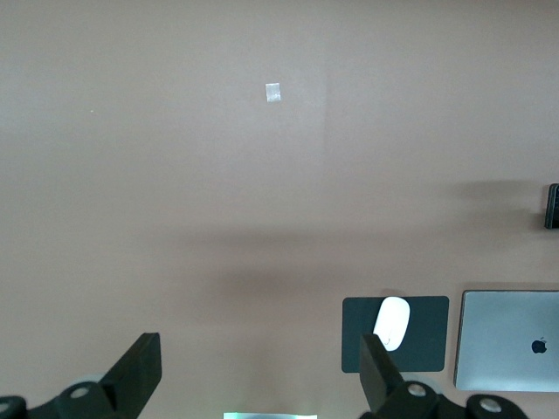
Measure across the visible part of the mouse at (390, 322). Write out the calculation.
Actual size ~ 6.0 cm
Opposite edges: (376, 318), (406, 328)
Size in the image = sqrt((406 - 376)**2 + (328 - 318)**2) = 32 px
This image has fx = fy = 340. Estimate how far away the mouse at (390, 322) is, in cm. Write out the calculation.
Distance = focal length * actual size / size in the image = 340 * 6.0 / 32 = 63.8 cm
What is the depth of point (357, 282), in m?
0.653
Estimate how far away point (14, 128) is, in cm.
60.5
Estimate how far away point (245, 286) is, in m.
0.657
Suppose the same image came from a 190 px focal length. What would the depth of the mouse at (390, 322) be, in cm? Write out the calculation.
Distance = focal length * actual size / size in the image = 190 * 6.0 / 32 = 35.6 cm
